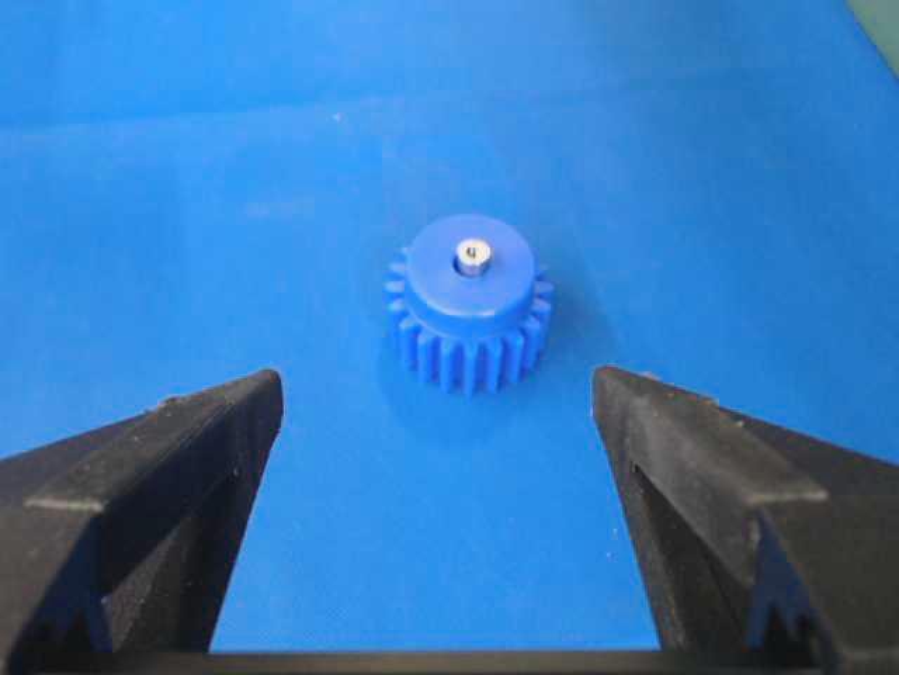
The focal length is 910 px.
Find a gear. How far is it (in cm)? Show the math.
Location: (469, 296)
Endpoints: (459, 215), (482, 388)
Size in the image = √((482 - 459)² + (388 - 215)²) = 175 px
Real size ≈ 6.7 cm
Distance = focal length · real size / size in the image = 910 · 6.7 / 175 = 34.8 cm
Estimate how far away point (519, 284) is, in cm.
33.0
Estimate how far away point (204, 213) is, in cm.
40.1
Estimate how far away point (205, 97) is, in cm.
44.2
